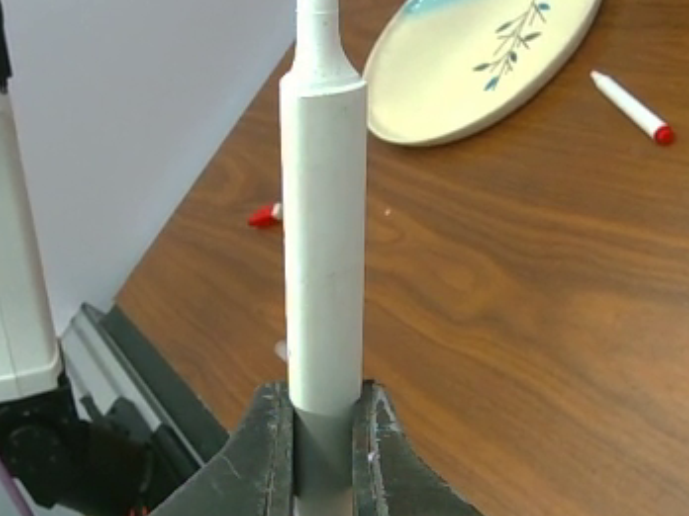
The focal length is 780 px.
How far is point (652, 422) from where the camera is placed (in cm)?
34.7

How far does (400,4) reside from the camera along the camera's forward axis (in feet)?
2.315

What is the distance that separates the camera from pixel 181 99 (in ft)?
2.638

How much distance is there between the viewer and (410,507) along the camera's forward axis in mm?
85

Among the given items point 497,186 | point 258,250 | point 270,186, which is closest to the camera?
point 497,186

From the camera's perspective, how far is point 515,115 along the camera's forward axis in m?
0.519

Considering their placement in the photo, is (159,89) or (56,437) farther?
(159,89)

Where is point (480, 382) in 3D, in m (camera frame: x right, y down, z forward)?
(0.074, 0.068, 0.423)

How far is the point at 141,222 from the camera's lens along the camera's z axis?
81.7 centimetres

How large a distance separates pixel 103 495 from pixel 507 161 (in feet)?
1.164

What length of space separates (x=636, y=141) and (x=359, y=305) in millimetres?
359

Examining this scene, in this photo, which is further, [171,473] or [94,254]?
[94,254]

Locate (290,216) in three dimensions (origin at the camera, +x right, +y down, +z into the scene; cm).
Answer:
(-0.8, -0.6, 11.7)

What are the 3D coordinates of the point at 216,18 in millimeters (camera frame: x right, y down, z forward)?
(-129, -241, 801)

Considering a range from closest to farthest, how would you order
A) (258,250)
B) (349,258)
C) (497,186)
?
1. (349,258)
2. (497,186)
3. (258,250)

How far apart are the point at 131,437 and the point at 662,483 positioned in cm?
41.4

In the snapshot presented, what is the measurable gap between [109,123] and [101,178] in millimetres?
56

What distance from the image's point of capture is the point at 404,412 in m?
0.449

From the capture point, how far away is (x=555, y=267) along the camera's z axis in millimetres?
431

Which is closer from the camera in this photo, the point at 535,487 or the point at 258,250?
the point at 535,487

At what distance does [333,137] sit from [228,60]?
2.433ft

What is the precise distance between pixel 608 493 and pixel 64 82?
617 millimetres

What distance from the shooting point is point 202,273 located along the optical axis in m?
0.697
